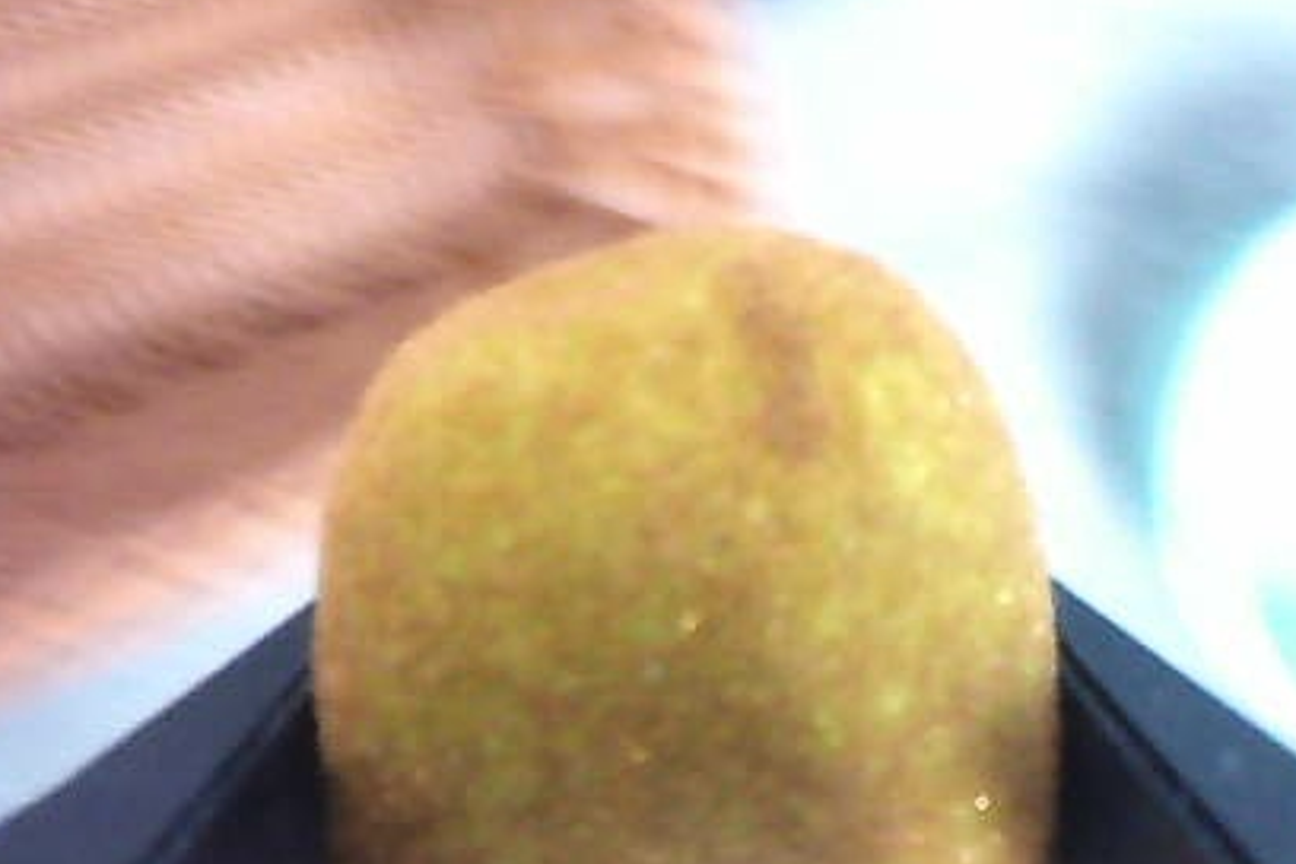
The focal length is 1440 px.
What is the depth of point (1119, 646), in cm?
10.5
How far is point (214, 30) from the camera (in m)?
0.28
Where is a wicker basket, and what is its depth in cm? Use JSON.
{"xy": [122, 58], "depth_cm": 27.6}
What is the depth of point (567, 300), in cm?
9.7
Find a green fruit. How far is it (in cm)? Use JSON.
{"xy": [687, 675], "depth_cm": 8.3}
